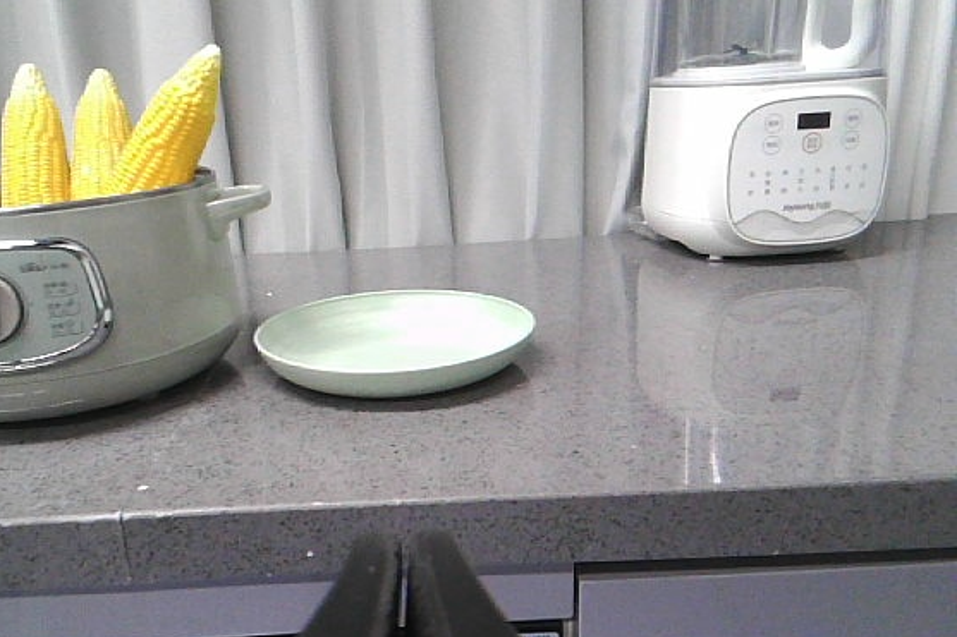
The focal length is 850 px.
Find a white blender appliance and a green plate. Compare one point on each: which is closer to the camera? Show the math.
White blender appliance: pixel (767, 138), depth ≈ 77.3 cm
Green plate: pixel (392, 340), depth ≈ 64.1 cm
Depths: 64.1 < 77.3
Answer: green plate
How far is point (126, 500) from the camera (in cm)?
43.5
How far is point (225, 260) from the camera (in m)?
0.589
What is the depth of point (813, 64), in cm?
80.3
